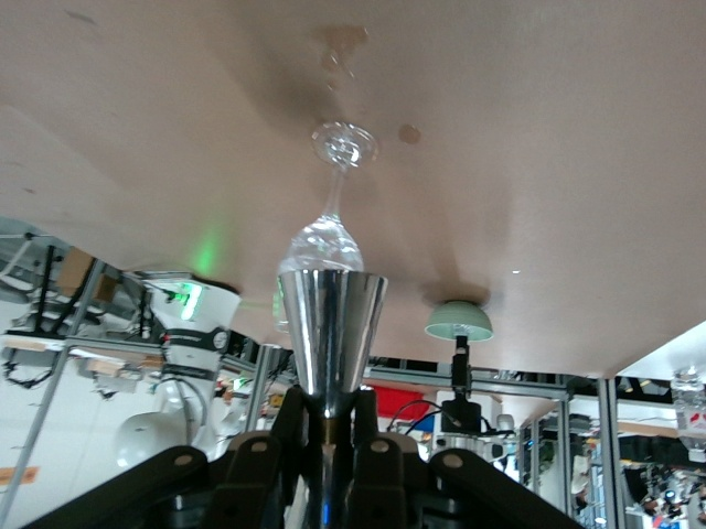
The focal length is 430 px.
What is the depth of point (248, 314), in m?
1.214
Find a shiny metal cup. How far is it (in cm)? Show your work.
Location: (332, 305)
Opposite edges: (333, 270), (333, 417)
Apparent span = 417 - 270 = 147 px
Actual span ≈ 4.8 cm
Distance = focal length · actual span / apparent span = 430 · 4.8 / 147 = 14.0 cm
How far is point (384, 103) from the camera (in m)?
0.373
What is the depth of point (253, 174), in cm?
51.4
